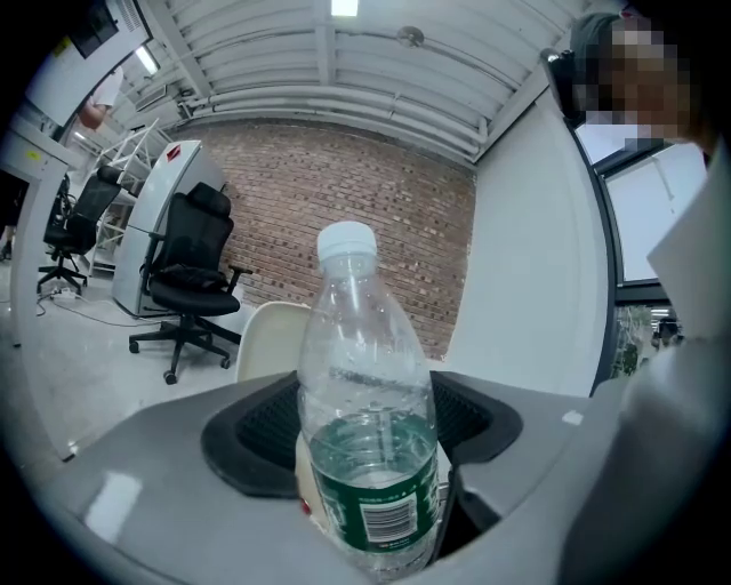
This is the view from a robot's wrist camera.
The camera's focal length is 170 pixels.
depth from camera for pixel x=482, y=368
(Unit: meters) 1.009 m
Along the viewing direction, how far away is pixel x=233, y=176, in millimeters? 1384 mm
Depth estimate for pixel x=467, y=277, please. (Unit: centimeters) 150.7 cm
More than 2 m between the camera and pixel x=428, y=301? no
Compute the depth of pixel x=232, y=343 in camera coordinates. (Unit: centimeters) 124.2 cm
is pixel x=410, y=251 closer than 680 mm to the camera no
